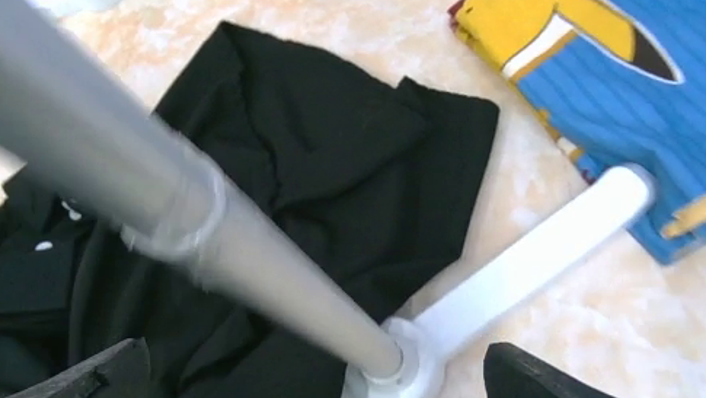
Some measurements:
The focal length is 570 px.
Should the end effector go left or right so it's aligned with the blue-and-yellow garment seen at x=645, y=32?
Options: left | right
right
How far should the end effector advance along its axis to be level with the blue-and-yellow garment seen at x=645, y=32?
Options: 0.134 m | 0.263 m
0.263 m
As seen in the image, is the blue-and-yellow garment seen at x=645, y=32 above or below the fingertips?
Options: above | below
above
